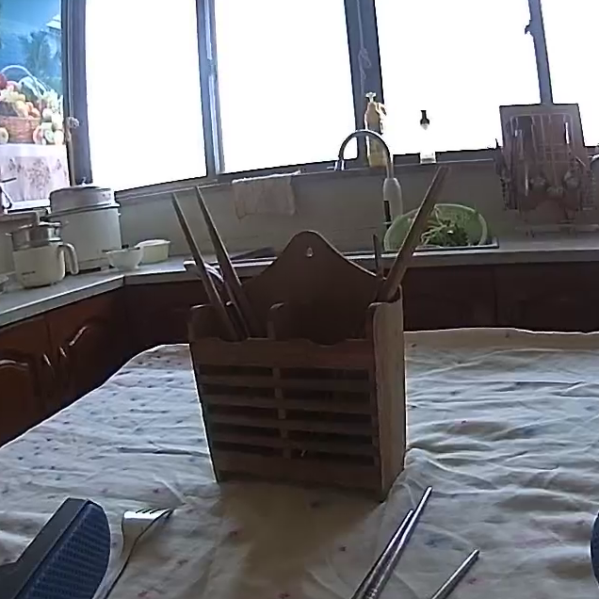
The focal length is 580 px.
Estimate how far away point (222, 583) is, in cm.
31.0
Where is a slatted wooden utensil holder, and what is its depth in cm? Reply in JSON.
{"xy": [299, 404], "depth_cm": 40.1}
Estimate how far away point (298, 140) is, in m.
2.182
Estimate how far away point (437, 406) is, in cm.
55.9
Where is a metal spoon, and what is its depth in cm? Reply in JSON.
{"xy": [137, 523], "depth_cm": 35.7}
